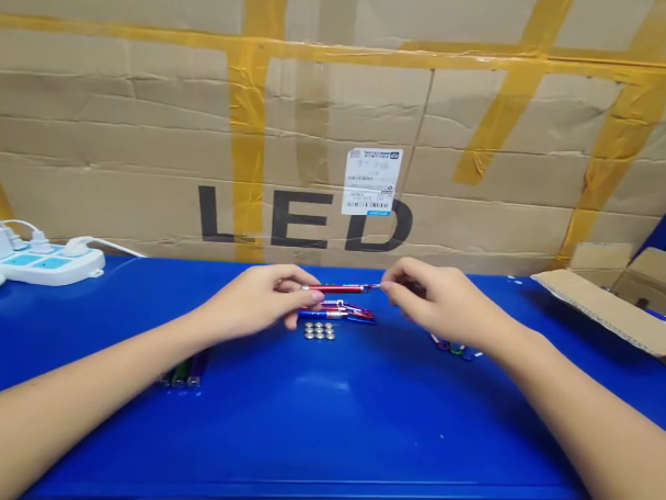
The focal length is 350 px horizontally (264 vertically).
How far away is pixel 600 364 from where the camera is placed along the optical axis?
41.2cm

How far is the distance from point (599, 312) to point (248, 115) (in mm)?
544

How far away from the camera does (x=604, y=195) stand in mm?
553

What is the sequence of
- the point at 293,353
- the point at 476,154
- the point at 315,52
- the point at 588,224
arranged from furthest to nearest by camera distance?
the point at 588,224, the point at 476,154, the point at 315,52, the point at 293,353

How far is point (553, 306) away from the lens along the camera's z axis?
53.5cm

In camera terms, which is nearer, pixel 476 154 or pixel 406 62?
pixel 406 62

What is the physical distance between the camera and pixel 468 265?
608mm

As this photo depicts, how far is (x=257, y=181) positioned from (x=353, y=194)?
0.473 ft

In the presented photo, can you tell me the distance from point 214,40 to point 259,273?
367 mm

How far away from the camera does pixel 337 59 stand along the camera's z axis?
1.353 feet

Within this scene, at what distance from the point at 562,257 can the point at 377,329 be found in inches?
15.77

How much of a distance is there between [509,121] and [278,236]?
0.386 metres

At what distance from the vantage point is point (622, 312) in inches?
16.92

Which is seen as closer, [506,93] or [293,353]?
[293,353]

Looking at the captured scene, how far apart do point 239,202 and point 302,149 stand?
142 millimetres

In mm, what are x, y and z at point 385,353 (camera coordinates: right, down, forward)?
(55, 147, 381)

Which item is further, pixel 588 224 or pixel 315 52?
pixel 588 224

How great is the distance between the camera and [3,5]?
35.4cm

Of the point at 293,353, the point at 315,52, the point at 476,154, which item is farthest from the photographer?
the point at 476,154

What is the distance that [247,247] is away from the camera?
1.852 ft

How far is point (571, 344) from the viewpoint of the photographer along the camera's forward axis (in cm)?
44.7

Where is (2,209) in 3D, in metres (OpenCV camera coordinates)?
(-0.500, -0.081, 0.496)

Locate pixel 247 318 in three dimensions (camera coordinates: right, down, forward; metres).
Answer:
(-0.075, 0.078, 0.298)
